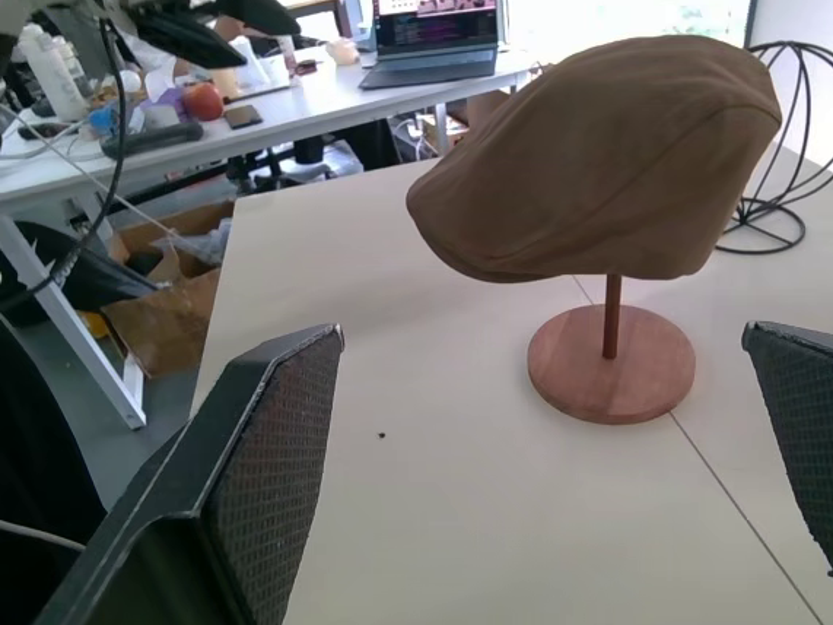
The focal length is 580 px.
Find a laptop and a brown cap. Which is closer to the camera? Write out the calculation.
Laptop: pixel (419, 2), depth ≈ 140.5 cm
Brown cap: pixel (614, 167), depth ≈ 32.6 cm
Comparison: 32.6 < 140.5
Answer: brown cap
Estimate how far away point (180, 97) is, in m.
1.271
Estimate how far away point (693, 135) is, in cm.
30.6
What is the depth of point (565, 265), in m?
0.358
